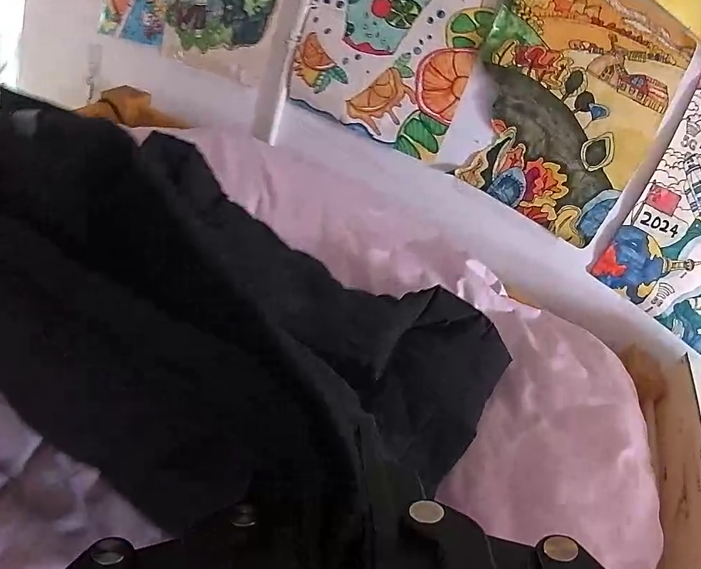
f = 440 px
<question>Of the two, the spot at (694,415) and the spot at (241,68), which one is farther back?</question>
<answer>spot at (241,68)</answer>
<question>Of the two, the spot at (382,218) and the spot at (652,548), which one is farther back?</question>
<answer>spot at (382,218)</answer>
<question>Of the two, the spot at (429,195) and the spot at (580,125), which one is farther back?</question>
<answer>spot at (429,195)</answer>
<question>Work out how far the spot at (652,548) is from the spot at (429,195). (in m) A rough figure will do. Just the number.</question>
<answer>0.54</answer>
